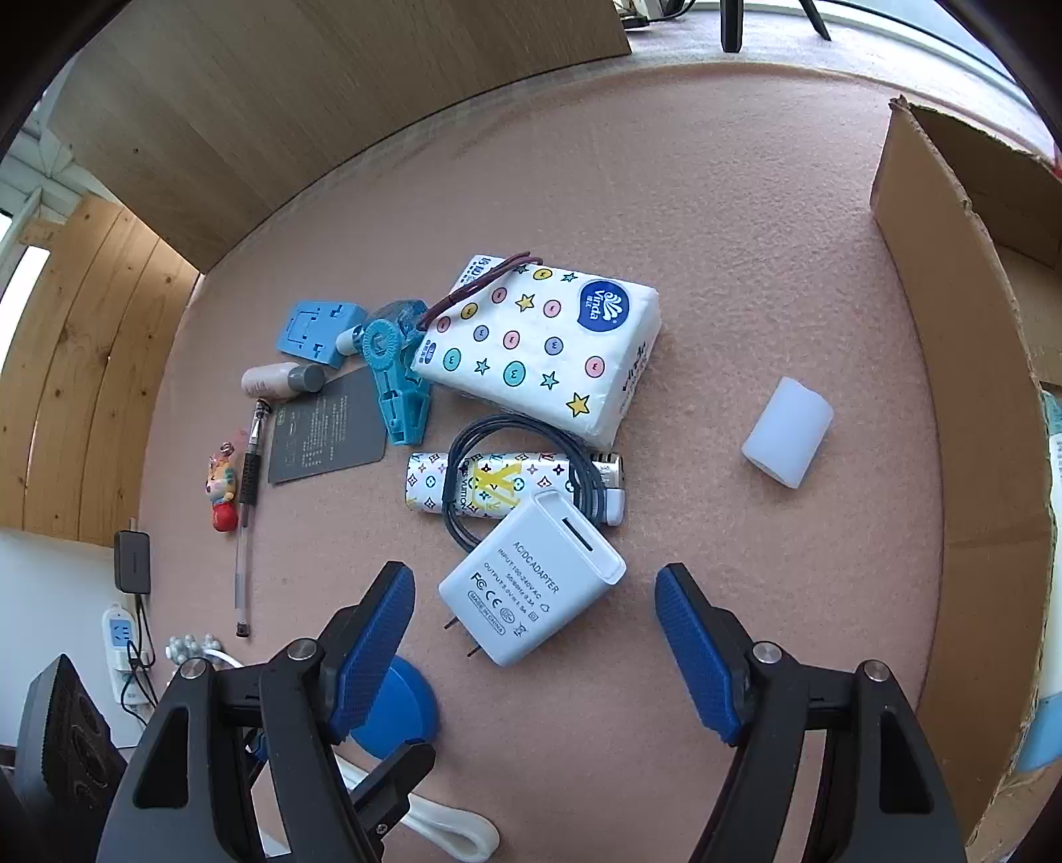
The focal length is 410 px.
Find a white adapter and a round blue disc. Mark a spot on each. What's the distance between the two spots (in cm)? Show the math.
White adapter: at (543, 564), depth ≈ 10.9 cm
Round blue disc: at (403, 711), depth ≈ 13.4 cm
Gap across the image ≈ 8.8 cm
Depth gap = 13.4 - 10.9 = 2.5 cm
Straight-line distance = sqrt(gap across the image^2 + depth gap^2) = sqrt(8.8^2 + 2.5^2) = 9.1 cm
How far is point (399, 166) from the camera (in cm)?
23.3
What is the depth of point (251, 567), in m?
0.200
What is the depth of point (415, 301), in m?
0.169
